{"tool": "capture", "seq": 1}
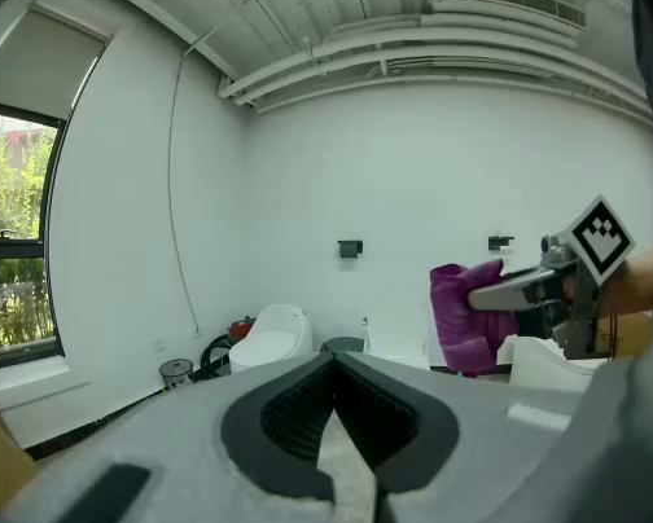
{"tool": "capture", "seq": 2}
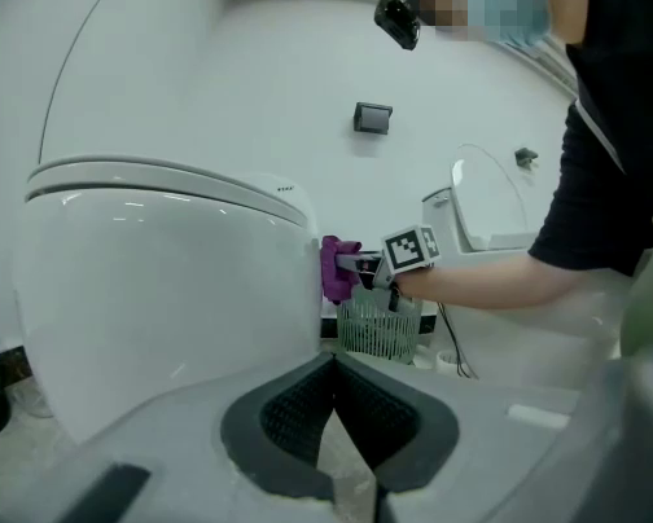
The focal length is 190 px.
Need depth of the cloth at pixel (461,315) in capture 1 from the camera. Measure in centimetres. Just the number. 21
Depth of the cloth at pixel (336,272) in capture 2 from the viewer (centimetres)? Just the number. 41
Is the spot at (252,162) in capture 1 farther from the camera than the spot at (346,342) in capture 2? yep
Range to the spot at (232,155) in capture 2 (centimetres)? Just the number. 85
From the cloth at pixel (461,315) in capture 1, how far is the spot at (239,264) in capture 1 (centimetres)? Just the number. 194
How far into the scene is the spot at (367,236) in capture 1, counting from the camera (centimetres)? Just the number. 150
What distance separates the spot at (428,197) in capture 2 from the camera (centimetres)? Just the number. 65
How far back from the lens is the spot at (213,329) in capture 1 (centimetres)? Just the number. 152
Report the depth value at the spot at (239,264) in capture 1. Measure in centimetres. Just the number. 185
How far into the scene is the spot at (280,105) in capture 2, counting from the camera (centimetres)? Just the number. 85
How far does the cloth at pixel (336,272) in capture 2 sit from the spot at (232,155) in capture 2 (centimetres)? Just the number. 85
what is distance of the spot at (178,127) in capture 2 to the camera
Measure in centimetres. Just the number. 83
